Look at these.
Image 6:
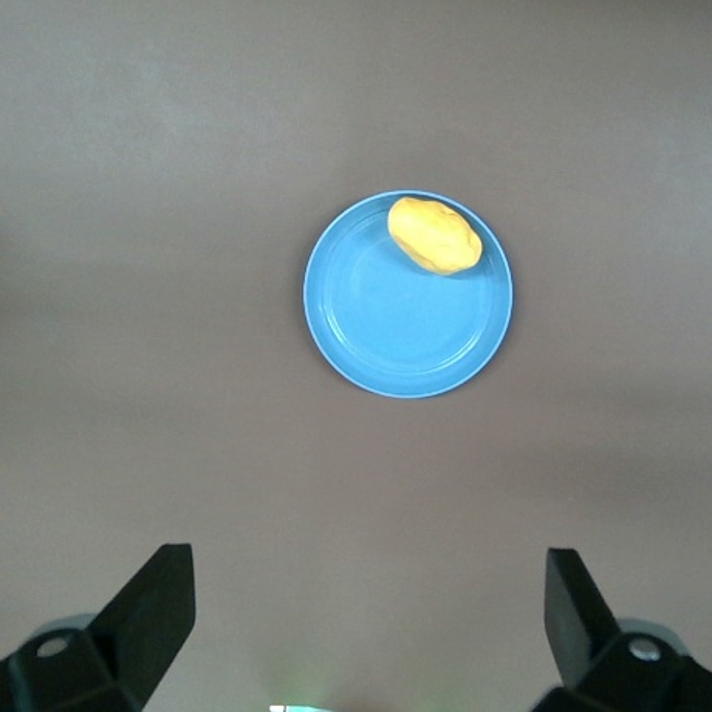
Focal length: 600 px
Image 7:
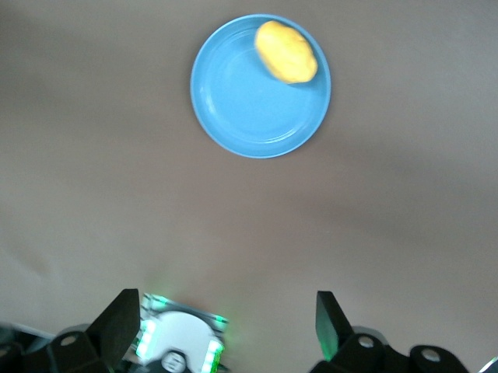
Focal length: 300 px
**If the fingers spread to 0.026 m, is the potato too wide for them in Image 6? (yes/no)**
Yes

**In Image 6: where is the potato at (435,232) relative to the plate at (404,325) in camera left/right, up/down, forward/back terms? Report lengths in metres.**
Right 0.029 m, up 0.081 m, back 0.062 m

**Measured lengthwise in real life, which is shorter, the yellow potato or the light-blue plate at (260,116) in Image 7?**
The yellow potato

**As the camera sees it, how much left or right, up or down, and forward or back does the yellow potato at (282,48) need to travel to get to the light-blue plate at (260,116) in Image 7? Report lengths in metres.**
Left 0.026 m, down 0.067 m, forward 0.085 m

